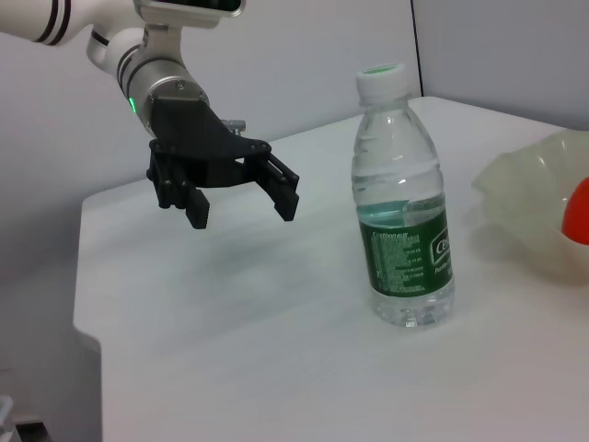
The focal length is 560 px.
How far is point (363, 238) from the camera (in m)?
0.39
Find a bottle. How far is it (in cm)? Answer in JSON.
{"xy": [398, 181], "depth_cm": 34.8}
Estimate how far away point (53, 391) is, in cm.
95.6
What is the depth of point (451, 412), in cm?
31.9
